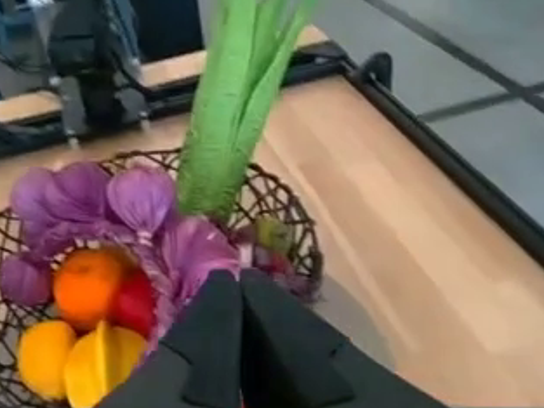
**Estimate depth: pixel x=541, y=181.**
189.5 centimeters

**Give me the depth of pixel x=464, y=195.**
65.6 centimeters

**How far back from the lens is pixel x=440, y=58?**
265.4 centimeters

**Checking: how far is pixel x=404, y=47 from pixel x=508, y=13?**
59.5 centimeters

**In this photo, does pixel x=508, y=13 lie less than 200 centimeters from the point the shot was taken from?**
No

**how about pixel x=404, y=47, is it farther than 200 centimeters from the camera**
Yes

